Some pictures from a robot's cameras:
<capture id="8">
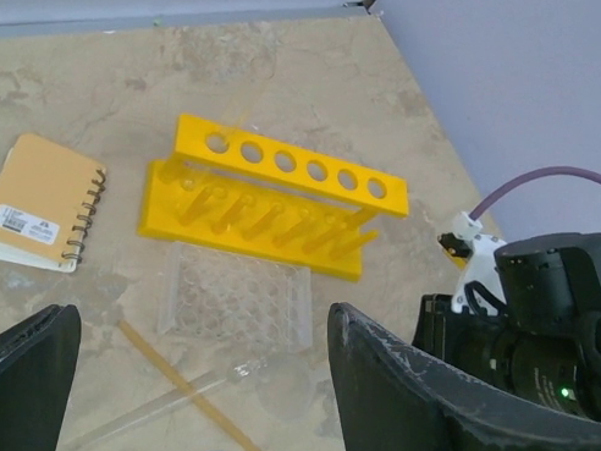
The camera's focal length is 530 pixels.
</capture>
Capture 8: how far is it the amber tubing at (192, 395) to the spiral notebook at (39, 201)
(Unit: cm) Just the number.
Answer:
20.8
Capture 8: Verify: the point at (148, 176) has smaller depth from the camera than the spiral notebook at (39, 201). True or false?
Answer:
false
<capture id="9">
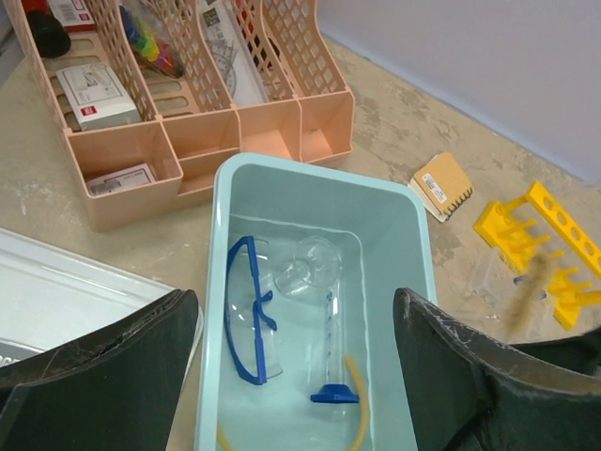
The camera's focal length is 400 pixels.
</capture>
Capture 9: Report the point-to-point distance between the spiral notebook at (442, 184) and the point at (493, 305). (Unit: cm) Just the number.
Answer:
20.1
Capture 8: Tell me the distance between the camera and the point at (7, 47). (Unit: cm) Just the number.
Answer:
46.7
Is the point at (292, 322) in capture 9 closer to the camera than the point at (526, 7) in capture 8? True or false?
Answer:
true
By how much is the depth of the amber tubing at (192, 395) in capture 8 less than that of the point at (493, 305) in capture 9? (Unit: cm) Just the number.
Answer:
16.9
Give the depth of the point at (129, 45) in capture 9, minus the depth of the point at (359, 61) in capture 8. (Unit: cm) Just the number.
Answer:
-28.7
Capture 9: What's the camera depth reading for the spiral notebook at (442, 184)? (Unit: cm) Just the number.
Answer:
62.9
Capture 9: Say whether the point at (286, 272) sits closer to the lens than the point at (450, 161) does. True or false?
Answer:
true
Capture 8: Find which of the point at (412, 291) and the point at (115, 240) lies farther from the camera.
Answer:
point at (412, 291)
